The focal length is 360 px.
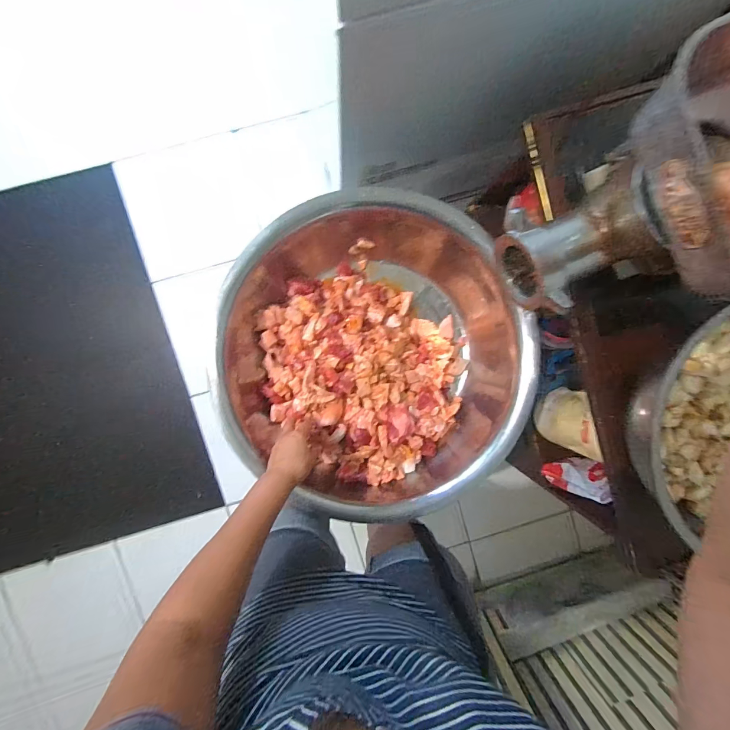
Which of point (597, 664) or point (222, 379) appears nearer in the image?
point (222, 379)

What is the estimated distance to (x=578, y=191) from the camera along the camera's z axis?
1.672 ft

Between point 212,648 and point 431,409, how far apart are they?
52.0 centimetres

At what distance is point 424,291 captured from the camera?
0.808m

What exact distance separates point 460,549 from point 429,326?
928 mm

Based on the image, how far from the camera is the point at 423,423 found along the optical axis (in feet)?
2.427

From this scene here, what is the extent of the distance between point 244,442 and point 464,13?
964 mm

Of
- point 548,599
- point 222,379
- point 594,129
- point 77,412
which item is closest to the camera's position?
point 594,129

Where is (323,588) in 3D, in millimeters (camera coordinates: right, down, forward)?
(-60, 329, 525)

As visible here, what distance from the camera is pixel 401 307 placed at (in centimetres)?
79.4

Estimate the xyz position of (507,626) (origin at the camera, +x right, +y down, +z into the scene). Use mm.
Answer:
(467, 856, 1171)

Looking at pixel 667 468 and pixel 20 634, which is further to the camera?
pixel 20 634

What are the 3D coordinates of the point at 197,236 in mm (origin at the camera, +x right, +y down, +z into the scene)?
(-588, -451, 1256)

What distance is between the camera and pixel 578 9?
665 mm

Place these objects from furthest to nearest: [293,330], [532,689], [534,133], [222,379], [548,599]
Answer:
1. [548,599]
2. [532,689]
3. [293,330]
4. [222,379]
5. [534,133]

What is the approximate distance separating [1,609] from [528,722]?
1.857 metres

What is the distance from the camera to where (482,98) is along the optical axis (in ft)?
2.721

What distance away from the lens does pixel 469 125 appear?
0.869m

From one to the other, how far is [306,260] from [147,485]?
4.411 ft

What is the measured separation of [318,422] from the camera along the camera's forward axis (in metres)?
0.685

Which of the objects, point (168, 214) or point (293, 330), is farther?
point (168, 214)

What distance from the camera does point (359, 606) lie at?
0.504 metres

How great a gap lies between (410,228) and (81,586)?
177.7cm
